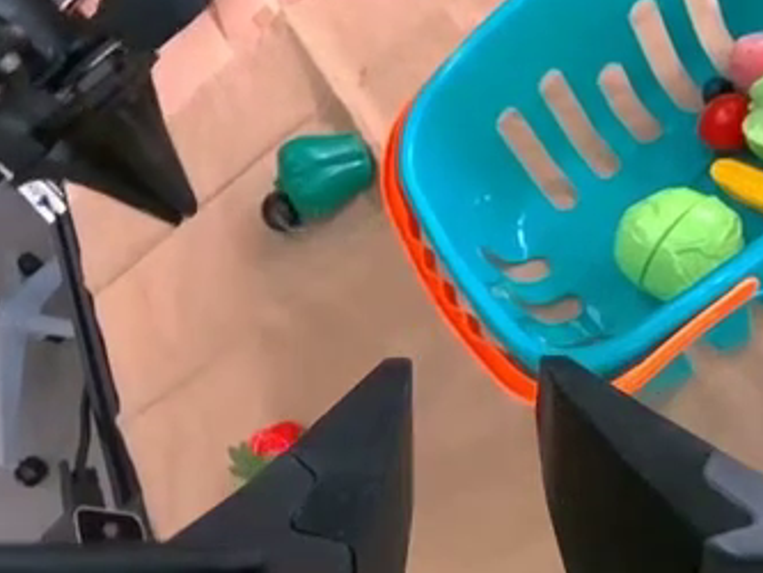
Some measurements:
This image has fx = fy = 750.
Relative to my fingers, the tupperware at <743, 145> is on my right.
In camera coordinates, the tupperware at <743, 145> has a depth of 13.3 inches.
